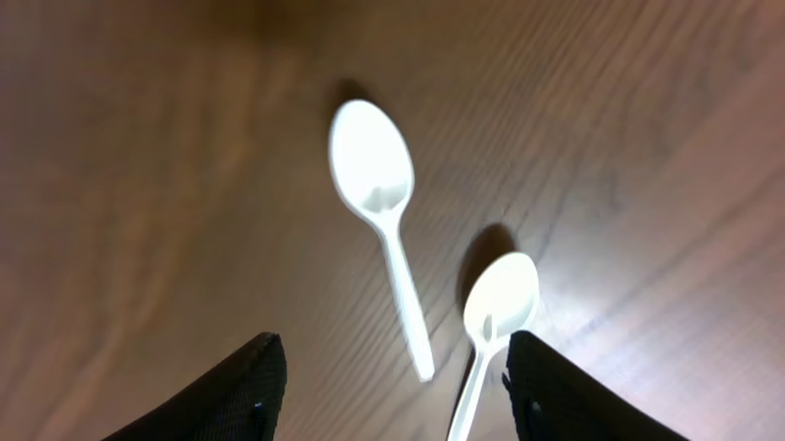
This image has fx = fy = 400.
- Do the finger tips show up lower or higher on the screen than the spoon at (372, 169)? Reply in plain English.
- The finger tips are lower in the image.
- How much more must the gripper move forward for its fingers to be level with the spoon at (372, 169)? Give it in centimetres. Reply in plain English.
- Something like 12.0 centimetres.
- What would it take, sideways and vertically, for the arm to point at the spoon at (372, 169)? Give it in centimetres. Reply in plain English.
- Shift 0.9 centimetres to the left and 1.1 centimetres up.
